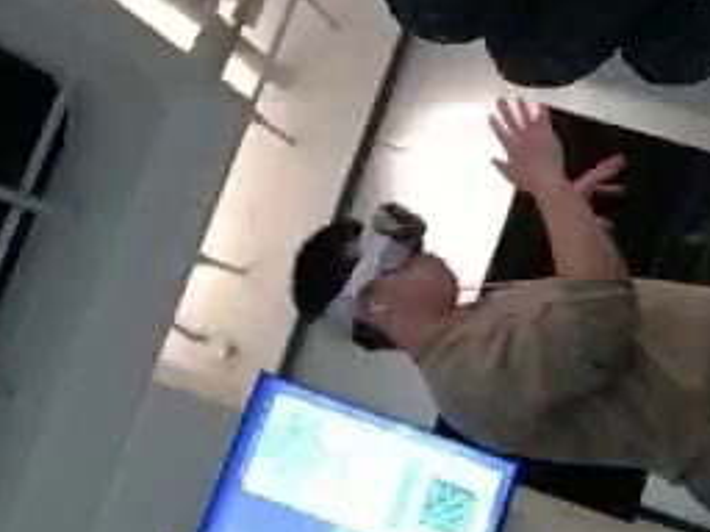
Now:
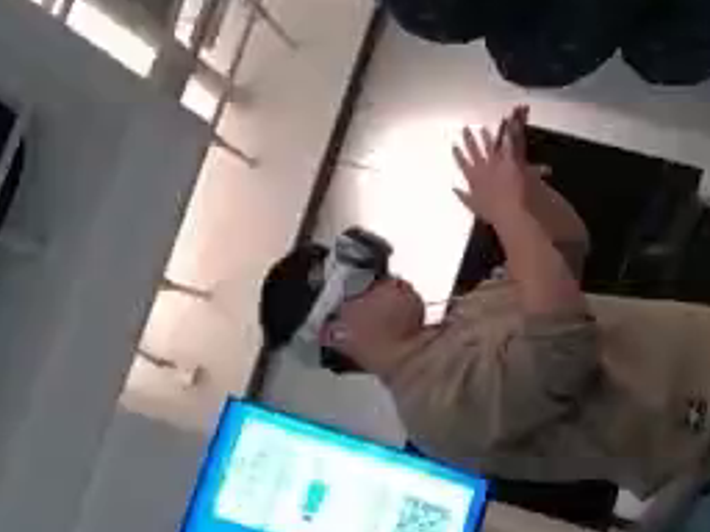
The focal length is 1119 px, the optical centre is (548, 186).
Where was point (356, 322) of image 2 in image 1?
[391, 296]
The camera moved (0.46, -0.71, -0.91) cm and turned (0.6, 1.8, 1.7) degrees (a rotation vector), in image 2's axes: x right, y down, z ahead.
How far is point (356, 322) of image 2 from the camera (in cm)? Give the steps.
Match in image 1: (391, 296)
Lens distortion: small
Without the rotation = (391, 296) rotated by (-0.6, -1.8, -1.7) degrees = (358, 314)
Shift in y = 314 - 322 = -8 px, too small to triangulate
Depth ~ 155.4 cm
